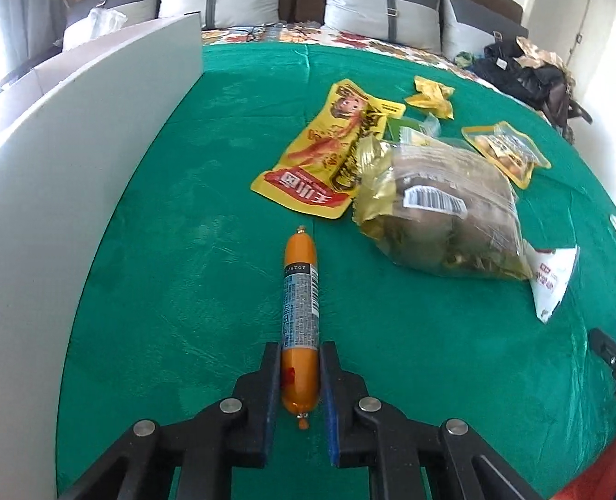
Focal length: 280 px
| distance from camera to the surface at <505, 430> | 10.5 centimetres |
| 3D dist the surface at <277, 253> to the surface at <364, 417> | 10.5 centimetres |
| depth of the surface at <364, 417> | 6.8 centimetres |
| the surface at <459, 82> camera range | 46.8 centimetres |
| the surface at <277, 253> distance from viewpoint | 15.8 centimetres |
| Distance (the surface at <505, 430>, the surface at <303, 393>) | 12.1 centimetres |
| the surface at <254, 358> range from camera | 12.2 centimetres |
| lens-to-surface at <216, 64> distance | 36.0 centimetres |
